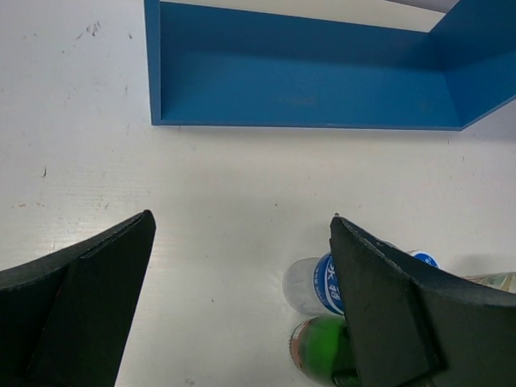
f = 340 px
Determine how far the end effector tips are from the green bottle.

Something like 22.7 centimeters.

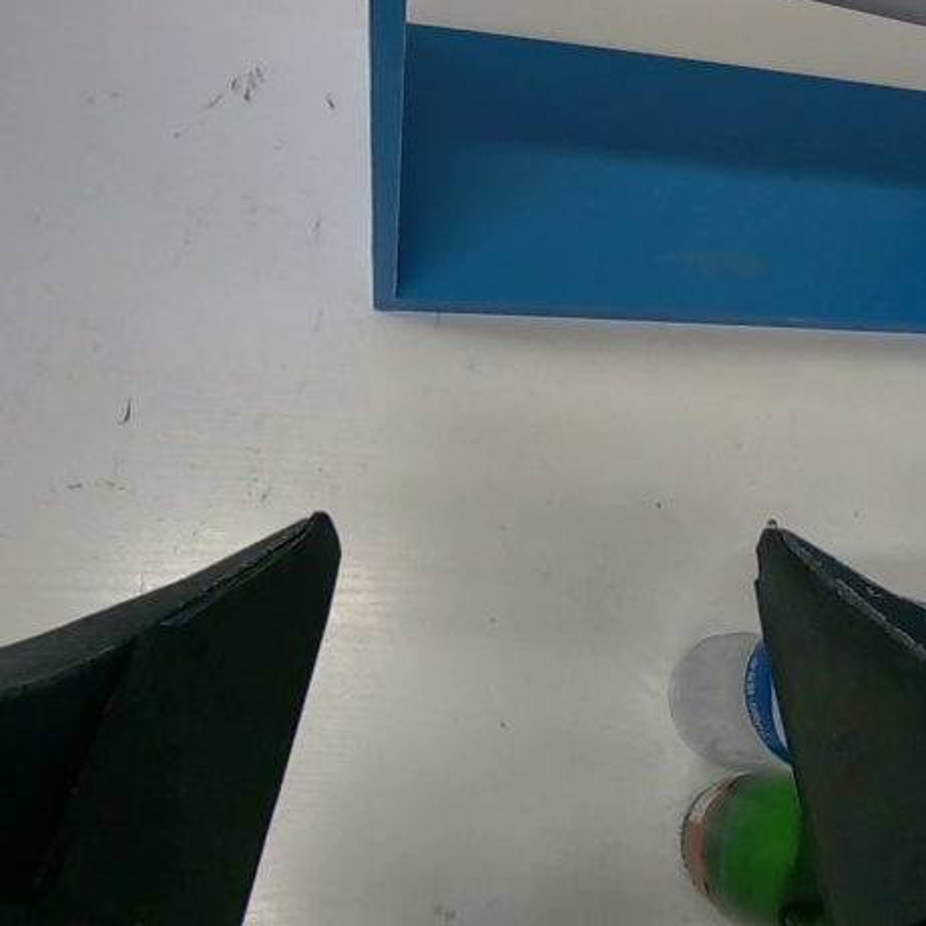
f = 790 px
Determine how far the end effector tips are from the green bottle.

Something like 23.3 centimeters.

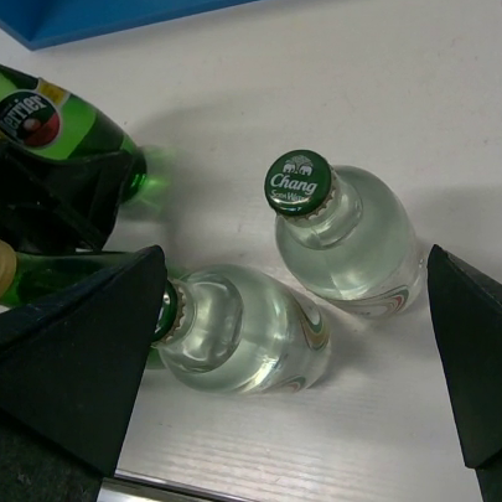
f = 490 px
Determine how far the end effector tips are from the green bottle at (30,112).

Something like 25.5 centimeters.

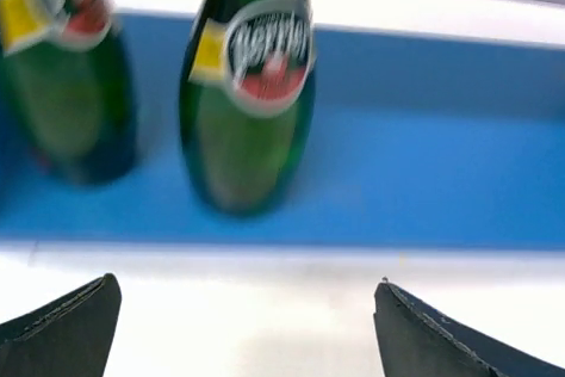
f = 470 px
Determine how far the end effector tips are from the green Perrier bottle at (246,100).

Something like 8.8 centimeters.

